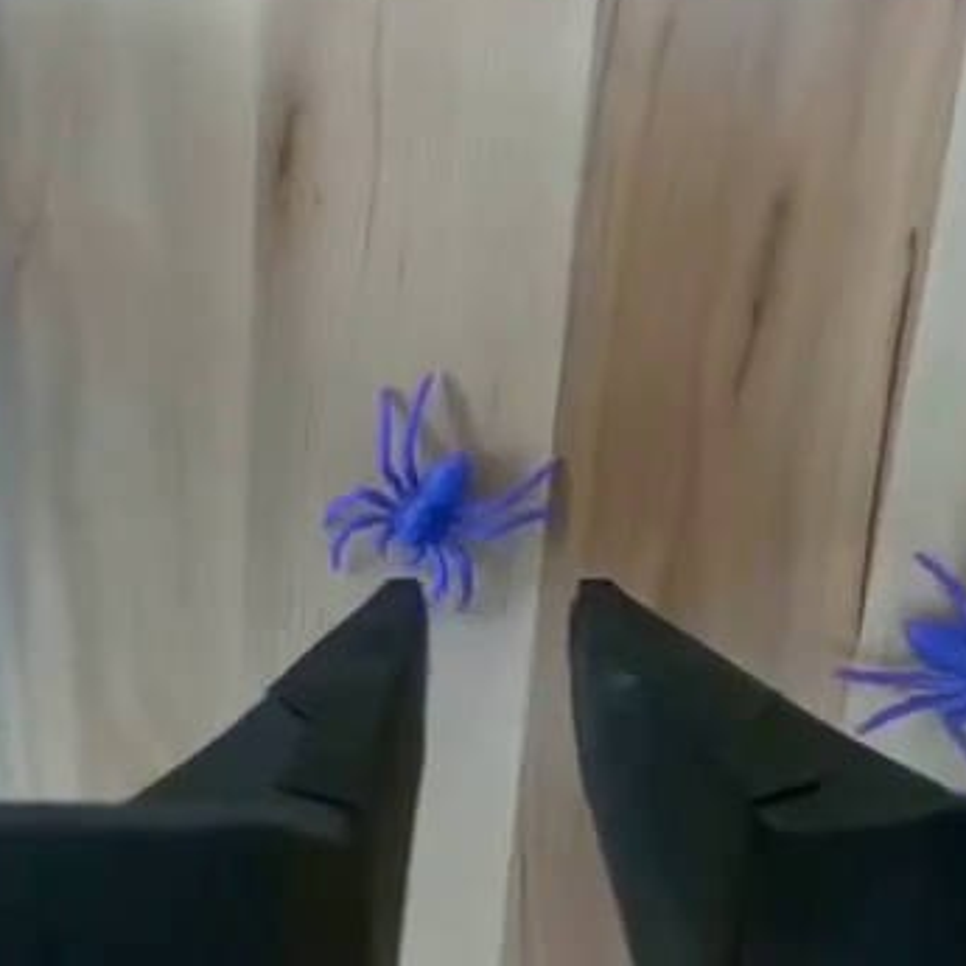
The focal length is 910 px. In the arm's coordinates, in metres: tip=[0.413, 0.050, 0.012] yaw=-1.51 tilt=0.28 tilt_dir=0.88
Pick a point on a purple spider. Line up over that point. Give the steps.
Purple spider: at (427, 513)
Going straight down, the gripper lands at: (523, 583)
Gap right in the picture ≈ -0.014 m
Gap up in the picture ≈ 0.010 m
Picture right, in the arm's axes = (cos(yaw), sin(yaw)) = (cos(-1.51), sin(-1.51)) = (0.061, -0.998)
Picture up, in the arm's axes = (-sin(yaw), cos(yaw)) = (0.998, 0.061)
Move = gap right * picture right + gap up * picture up = -0.014 * (0.061, -0.998) + 0.010 * (0.998, 0.061) = (0.009, 0.015) m
Goal = tip + move = (0.413, 0.050) + (0.009, 0.015) = (0.422, 0.065) m
Length of the move = sqrt(0.009^2 + 0.015^2) = 0.017 m
Already lined up (within 0.02 m)? 0.017 < 0.02, so yes
